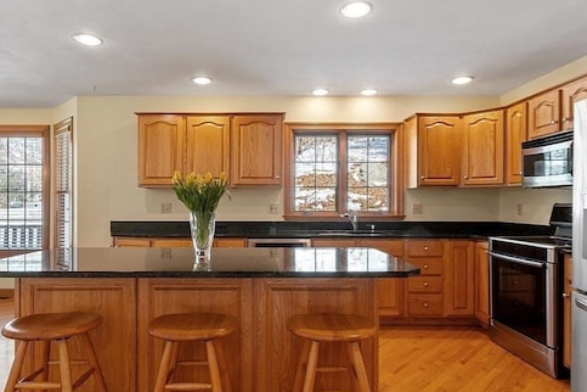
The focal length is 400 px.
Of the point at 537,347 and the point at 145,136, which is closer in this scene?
the point at 537,347

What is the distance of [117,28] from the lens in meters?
2.72

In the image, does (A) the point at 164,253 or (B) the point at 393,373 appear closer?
(A) the point at 164,253

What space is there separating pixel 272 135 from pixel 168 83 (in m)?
1.19

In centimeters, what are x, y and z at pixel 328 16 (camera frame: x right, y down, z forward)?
(22, -115, 255)

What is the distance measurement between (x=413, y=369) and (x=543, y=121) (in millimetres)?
2318

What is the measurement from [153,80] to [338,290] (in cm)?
298

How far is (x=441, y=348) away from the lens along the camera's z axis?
11.3 ft

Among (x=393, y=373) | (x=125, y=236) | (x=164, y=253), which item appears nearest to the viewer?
(x=164, y=253)

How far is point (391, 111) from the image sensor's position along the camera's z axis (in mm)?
4599

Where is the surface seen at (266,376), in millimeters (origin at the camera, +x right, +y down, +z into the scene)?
(-140, 936, 2077)

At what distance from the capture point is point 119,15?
8.28ft

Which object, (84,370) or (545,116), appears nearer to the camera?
(84,370)

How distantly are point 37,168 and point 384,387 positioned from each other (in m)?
4.92

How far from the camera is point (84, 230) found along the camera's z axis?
453cm

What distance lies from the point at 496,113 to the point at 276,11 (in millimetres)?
2612

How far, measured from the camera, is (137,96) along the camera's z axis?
4.55 metres

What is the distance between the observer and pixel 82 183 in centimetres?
452

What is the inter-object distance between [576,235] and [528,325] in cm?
109

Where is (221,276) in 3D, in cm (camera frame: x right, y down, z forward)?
(-34, 38, 186)

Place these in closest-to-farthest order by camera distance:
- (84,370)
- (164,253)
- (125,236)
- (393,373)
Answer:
1. (84,370)
2. (164,253)
3. (393,373)
4. (125,236)

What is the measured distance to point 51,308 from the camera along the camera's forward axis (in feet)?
6.78

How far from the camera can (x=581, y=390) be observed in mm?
2313
